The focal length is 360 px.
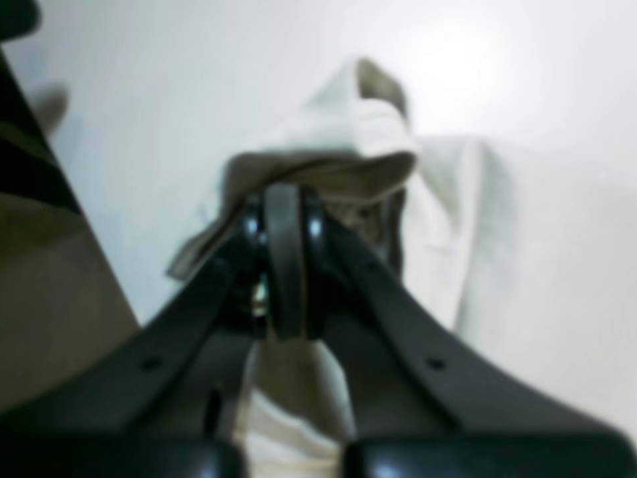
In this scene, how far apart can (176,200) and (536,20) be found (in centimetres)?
21.6

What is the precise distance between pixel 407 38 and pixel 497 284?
0.445 ft

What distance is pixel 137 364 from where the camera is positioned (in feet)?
0.184

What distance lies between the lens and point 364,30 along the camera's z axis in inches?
7.99

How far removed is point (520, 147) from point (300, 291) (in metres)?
0.148

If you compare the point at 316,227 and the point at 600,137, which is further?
the point at 600,137

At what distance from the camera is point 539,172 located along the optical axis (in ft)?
0.603

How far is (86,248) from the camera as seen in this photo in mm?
1074

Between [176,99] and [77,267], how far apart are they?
1.088m

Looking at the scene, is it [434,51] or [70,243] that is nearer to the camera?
[434,51]

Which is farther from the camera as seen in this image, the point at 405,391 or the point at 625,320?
the point at 625,320

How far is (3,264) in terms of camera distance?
3.670ft

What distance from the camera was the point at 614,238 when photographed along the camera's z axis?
178 mm

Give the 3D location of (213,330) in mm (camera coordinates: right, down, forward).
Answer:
(-20, 18, 68)

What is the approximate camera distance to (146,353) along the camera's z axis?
5.9cm

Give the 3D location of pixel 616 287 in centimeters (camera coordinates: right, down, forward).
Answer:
(13.7, 2.2, 17.6)

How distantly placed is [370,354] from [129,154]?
0.217 metres

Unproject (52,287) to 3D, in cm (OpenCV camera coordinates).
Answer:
(-83.6, 15.1, 108.6)

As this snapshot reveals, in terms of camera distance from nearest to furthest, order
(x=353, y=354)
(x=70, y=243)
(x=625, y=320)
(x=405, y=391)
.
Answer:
(x=405, y=391), (x=353, y=354), (x=625, y=320), (x=70, y=243)

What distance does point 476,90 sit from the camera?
0.624 ft

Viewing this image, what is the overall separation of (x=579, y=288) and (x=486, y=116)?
0.309 feet

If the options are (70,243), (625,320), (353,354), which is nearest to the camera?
(353,354)

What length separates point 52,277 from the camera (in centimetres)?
108.7
